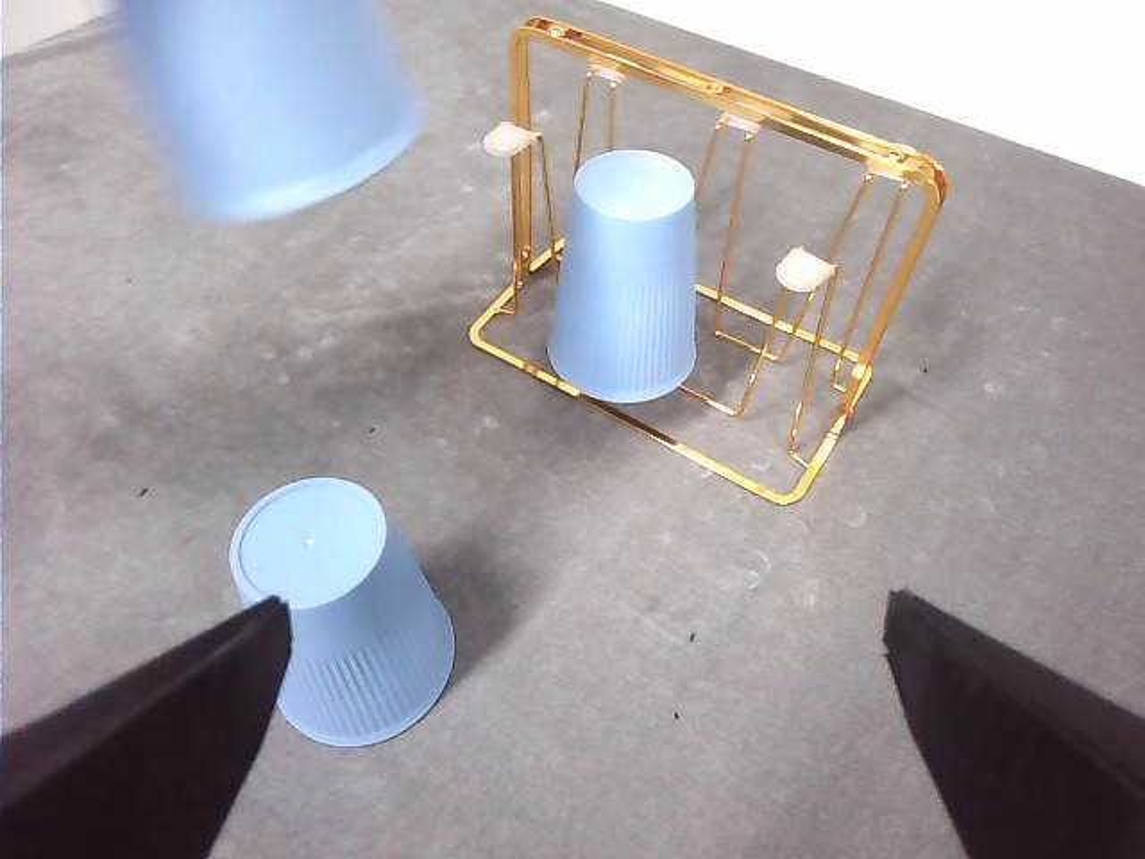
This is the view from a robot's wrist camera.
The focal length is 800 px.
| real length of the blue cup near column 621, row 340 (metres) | 0.125 |
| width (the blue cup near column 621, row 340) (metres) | 0.067 |
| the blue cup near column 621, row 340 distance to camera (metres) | 0.403 |
